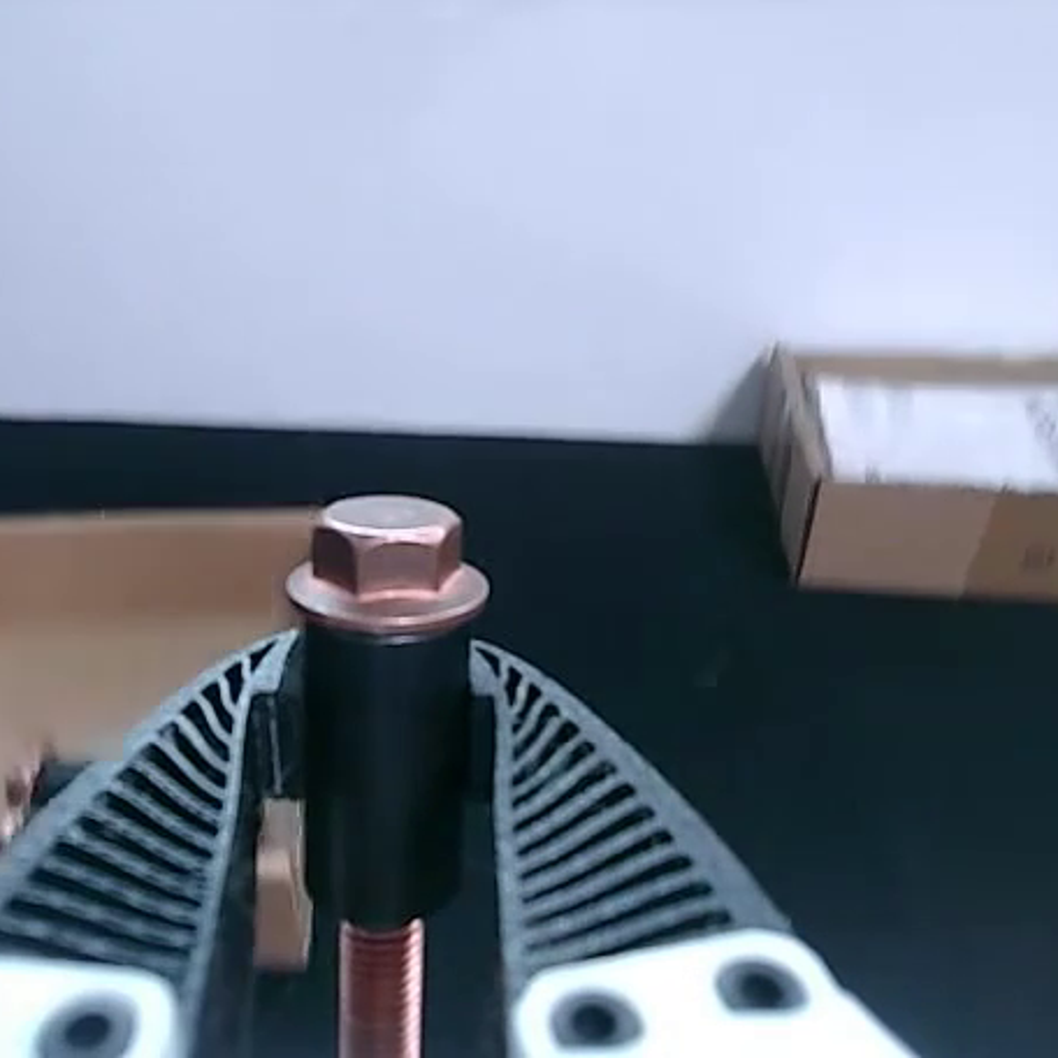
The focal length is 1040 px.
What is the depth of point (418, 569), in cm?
12.1
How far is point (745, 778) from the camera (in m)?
0.331
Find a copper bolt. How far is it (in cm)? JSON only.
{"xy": [381, 964], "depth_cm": 12.9}
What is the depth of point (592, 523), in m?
0.448
